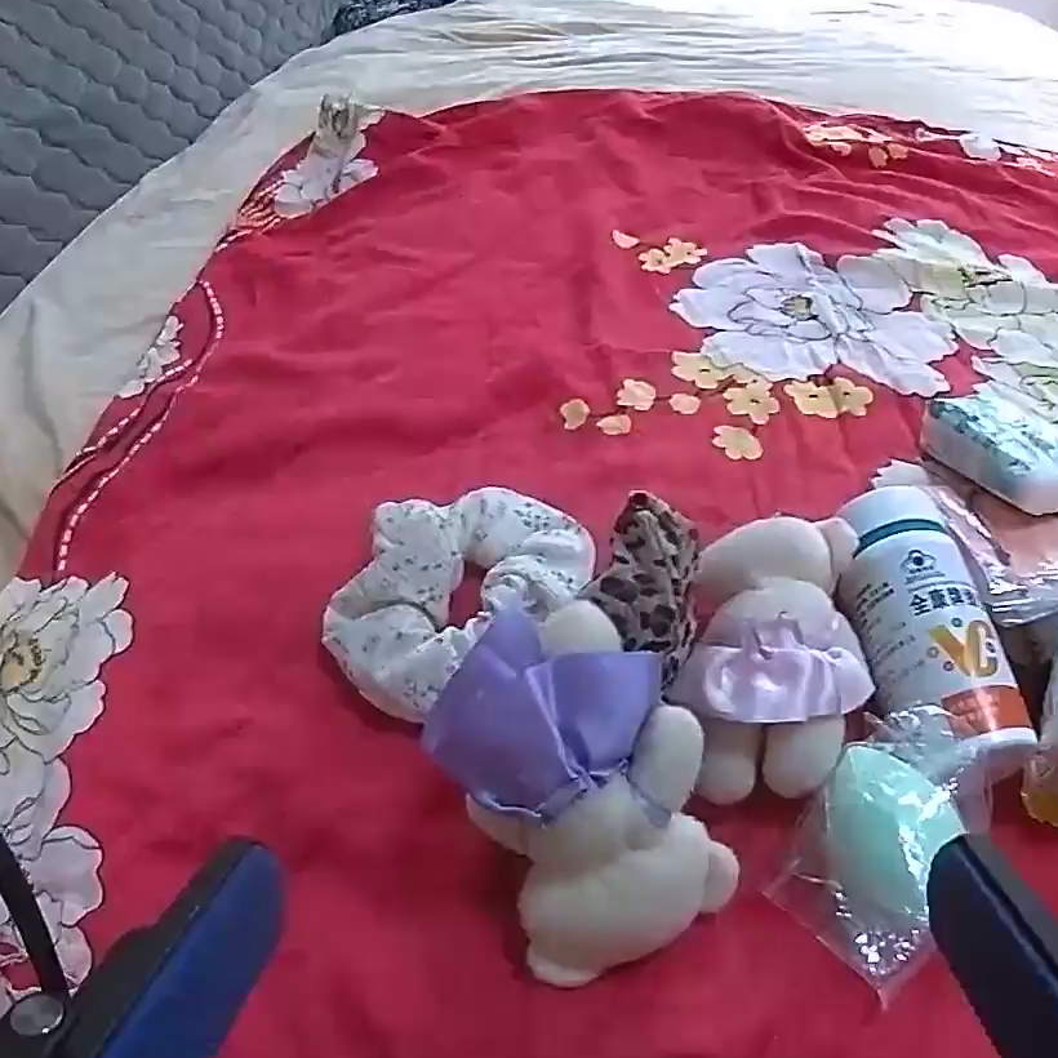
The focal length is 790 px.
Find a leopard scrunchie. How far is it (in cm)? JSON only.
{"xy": [650, 582], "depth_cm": 21.4}
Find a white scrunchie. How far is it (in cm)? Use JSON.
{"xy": [445, 603], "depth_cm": 27.4}
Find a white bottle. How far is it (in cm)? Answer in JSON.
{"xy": [934, 618], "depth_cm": 24.7}
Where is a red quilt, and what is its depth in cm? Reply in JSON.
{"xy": [386, 334], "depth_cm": 39.6}
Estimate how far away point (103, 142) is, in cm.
54.6
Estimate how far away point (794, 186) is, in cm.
51.2
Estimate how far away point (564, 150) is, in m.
0.533
